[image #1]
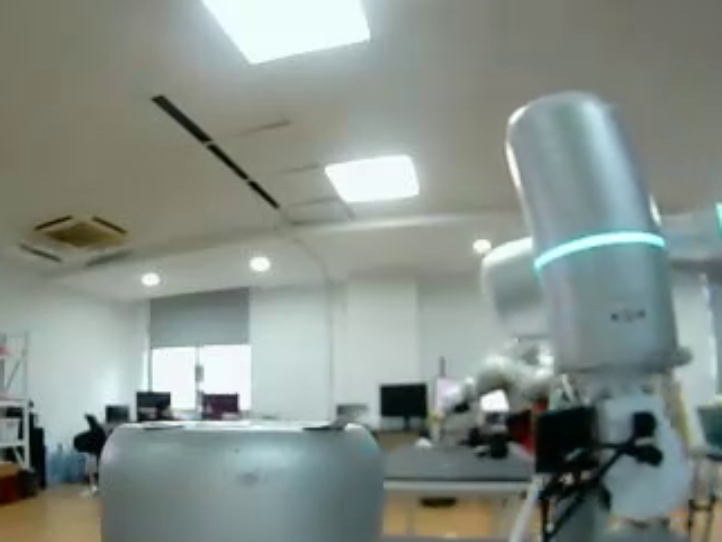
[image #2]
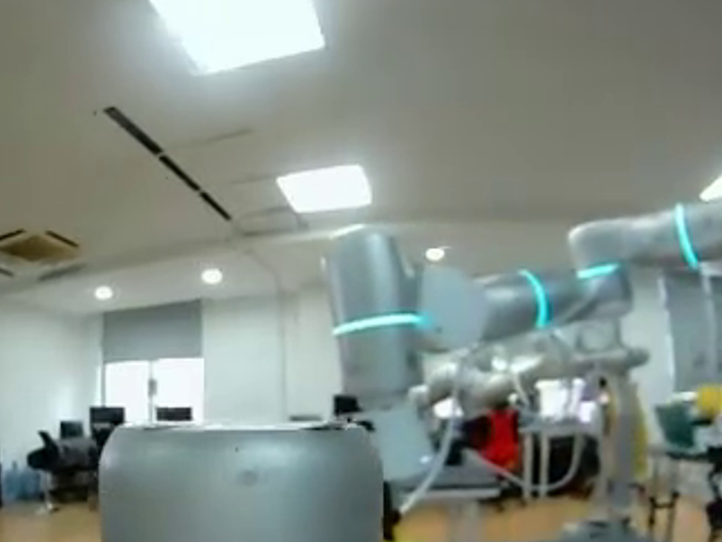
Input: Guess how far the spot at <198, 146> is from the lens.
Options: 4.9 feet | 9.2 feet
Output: 9.2 feet
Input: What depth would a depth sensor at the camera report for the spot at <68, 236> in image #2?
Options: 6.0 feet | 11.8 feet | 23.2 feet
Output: 11.8 feet
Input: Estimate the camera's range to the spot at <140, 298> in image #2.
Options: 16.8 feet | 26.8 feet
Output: 16.8 feet
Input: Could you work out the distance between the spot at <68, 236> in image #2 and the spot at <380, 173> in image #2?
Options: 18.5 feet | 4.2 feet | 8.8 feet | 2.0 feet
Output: 8.8 feet
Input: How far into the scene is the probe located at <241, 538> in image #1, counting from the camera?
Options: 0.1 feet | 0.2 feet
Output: 0.2 feet
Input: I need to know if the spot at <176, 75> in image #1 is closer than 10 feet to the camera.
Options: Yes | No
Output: Yes
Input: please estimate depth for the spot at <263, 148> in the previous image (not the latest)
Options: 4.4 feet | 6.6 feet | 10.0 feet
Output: 10.0 feet
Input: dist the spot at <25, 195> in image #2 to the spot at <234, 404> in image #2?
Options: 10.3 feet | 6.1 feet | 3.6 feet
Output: 10.3 feet
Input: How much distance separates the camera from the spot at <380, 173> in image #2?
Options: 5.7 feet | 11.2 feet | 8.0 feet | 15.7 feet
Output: 11.2 feet
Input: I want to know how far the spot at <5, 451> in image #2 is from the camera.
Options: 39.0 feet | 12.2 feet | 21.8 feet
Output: 12.2 feet
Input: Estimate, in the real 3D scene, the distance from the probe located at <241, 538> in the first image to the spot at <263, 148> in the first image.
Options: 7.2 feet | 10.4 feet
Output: 10.4 feet
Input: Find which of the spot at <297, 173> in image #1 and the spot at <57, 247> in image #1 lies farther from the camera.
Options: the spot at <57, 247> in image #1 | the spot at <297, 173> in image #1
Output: the spot at <57, 247> in image #1
